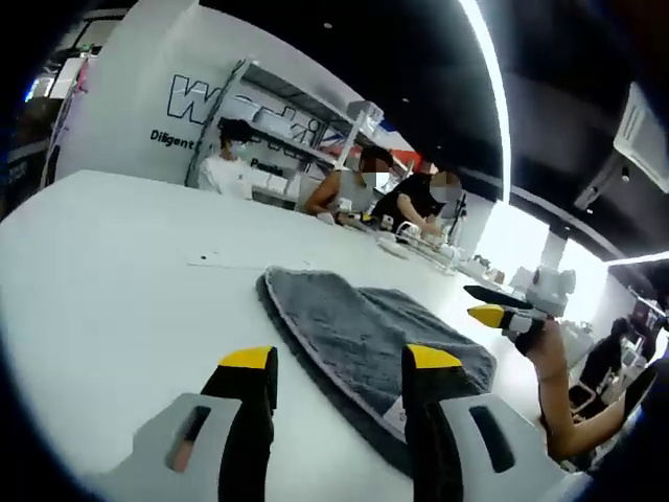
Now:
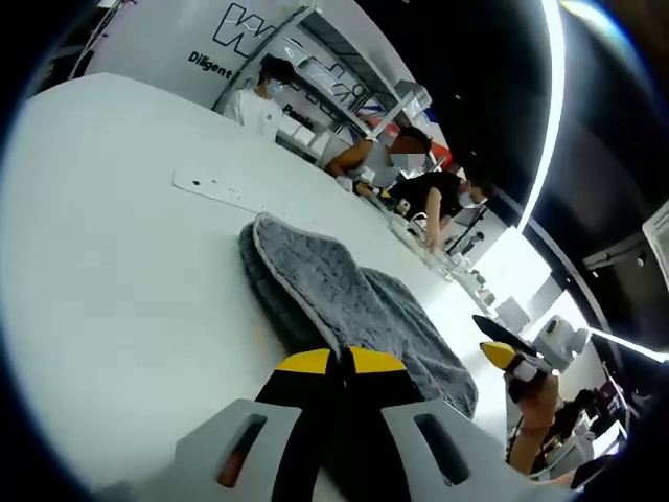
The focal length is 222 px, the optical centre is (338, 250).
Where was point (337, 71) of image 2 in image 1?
[288, 114]
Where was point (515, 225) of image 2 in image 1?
[500, 198]
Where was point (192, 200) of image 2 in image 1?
[208, 273]
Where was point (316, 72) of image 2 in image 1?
[270, 121]
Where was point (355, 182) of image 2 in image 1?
[336, 214]
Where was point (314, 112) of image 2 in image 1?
[279, 159]
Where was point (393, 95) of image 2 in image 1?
[347, 120]
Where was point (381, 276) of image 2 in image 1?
[377, 291]
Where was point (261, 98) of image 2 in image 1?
[229, 162]
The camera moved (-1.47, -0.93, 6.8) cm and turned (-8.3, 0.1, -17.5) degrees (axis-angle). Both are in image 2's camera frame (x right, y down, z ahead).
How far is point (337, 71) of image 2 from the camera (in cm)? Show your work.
In image 1: (288, 114)
Lens distortion: too large to triangulate
Depth ≈ 201.5 cm
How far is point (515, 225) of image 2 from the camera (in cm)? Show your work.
In image 1: (500, 198)
Lens distortion: too large to triangulate
Depth ≈ 429.6 cm
